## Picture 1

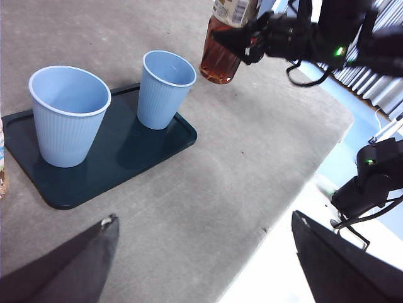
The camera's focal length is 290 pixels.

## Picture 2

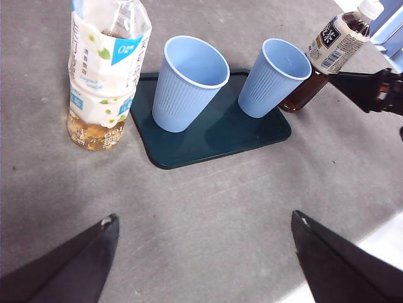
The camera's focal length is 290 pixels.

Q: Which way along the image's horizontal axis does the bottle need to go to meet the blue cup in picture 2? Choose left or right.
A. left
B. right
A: A
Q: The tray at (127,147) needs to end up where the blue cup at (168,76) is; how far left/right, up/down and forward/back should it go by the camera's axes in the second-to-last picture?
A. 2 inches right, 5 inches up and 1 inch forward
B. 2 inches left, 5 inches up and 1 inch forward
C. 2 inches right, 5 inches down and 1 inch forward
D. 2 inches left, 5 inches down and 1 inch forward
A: A
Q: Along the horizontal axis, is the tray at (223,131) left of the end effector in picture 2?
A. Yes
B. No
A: B
